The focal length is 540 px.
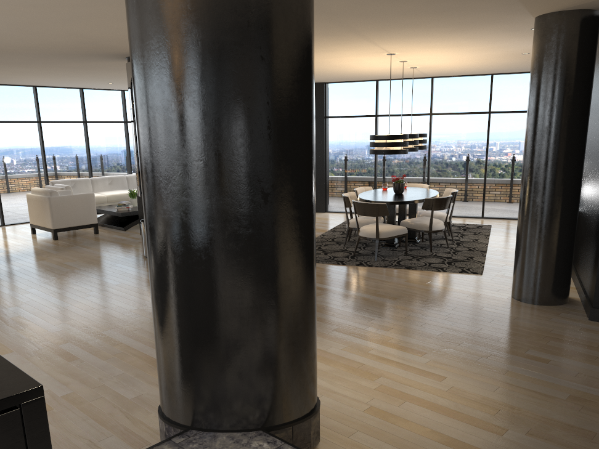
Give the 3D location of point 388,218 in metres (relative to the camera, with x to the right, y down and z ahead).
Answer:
(1.33, -0.08, 8.17)

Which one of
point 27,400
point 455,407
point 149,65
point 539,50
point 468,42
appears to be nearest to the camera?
point 27,400

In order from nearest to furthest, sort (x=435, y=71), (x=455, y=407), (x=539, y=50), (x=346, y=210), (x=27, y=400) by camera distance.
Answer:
1. (x=27, y=400)
2. (x=455, y=407)
3. (x=539, y=50)
4. (x=346, y=210)
5. (x=435, y=71)

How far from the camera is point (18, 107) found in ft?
36.4

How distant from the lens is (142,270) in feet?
23.5

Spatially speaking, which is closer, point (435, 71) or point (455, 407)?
point (455, 407)

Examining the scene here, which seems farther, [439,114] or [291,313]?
[439,114]

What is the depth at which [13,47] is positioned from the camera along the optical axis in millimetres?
6482

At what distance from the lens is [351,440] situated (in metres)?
3.05

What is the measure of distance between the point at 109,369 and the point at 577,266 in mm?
5126

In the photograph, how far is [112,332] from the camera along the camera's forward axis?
487 centimetres

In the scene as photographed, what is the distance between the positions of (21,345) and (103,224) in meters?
6.28

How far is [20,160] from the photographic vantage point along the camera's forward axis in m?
11.2

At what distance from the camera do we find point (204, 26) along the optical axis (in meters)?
2.44

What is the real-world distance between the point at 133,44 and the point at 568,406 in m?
3.29

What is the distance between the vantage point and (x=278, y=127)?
2569 millimetres

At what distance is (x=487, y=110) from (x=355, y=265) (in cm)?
523

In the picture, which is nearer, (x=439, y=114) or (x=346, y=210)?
(x=346, y=210)

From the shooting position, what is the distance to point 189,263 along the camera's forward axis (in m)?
2.63

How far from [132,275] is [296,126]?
491 centimetres

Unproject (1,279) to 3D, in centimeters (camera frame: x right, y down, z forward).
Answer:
(-374, 70, 677)

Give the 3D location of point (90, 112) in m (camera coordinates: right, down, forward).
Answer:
(-4.60, -2.45, 12.20)

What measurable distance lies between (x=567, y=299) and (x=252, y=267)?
416 centimetres
